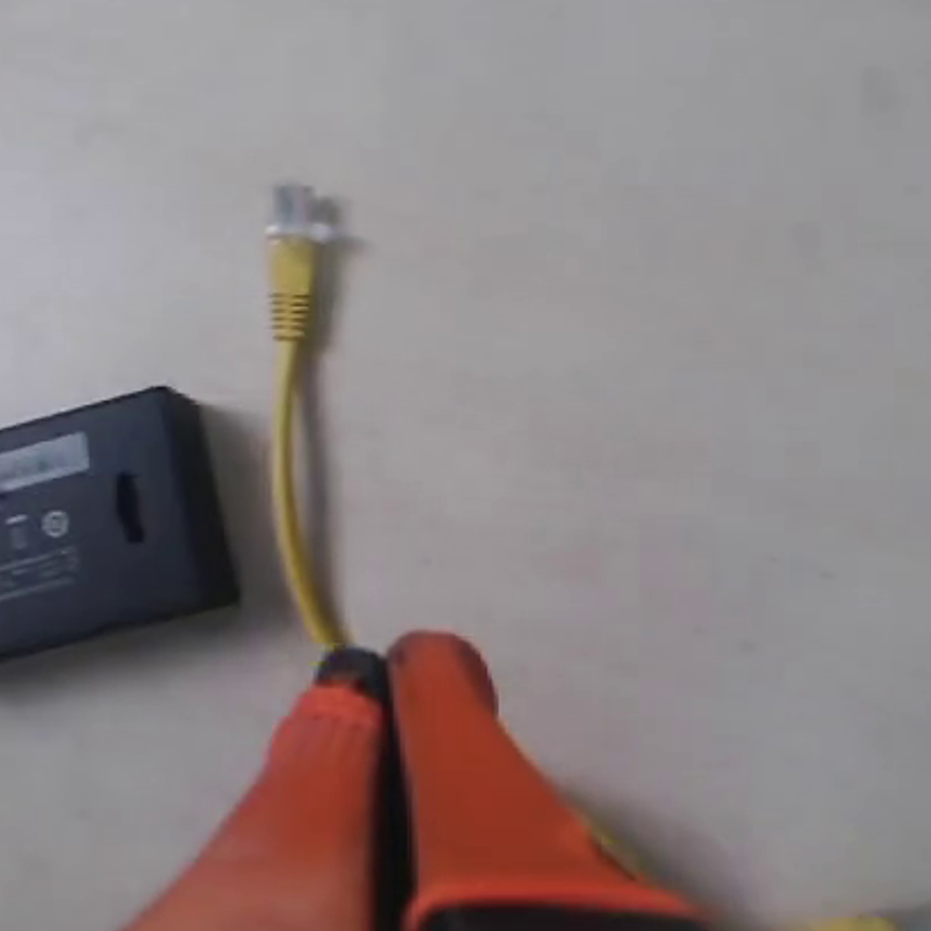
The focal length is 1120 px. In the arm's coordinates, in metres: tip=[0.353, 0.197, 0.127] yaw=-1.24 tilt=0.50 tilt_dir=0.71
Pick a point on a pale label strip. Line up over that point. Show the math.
Pale label strip: pixel (8, 467)
Where the gripper would land: (497, 645)
Error right in the picture ≈ -0.114 m
Error up in the picture ≈ 0.039 m
Picture right, in the arm's axes = (cos(yaw), sin(yaw)) = (cos(-1.24), sin(-1.24)) = (0.325, -0.946)
Picture up, in the arm's axes = (-sin(yaw), cos(yaw)) = (0.946, 0.325)
Move = error right · picture right + error up · picture up = -0.114 · (0.325, -0.946) + 0.039 · (0.946, 0.325) = (0.000, 0.121) m
Target = tip + move = (0.353, 0.197) + (0.000, 0.121) = (0.353, 0.318) m
Distance to move = √(0.000² + 0.121²) = 0.121 m
Lined up already (within 0.02 m)? 0.121 ≥ 0.02, so no
